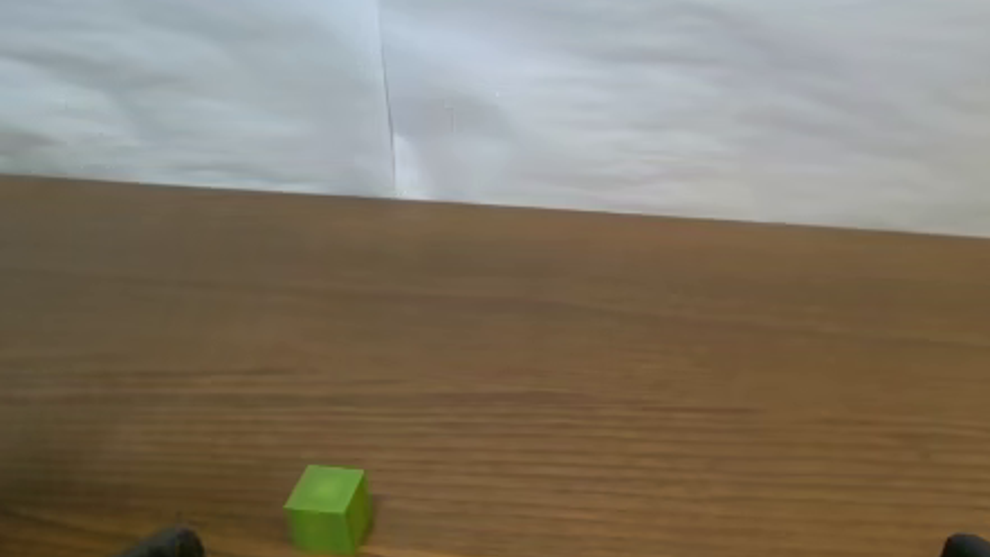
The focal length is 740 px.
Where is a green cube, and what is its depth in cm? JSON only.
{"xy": [328, 506], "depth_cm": 30.8}
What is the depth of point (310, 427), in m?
0.392
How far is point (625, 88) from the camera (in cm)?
58.8
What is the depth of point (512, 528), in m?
0.331
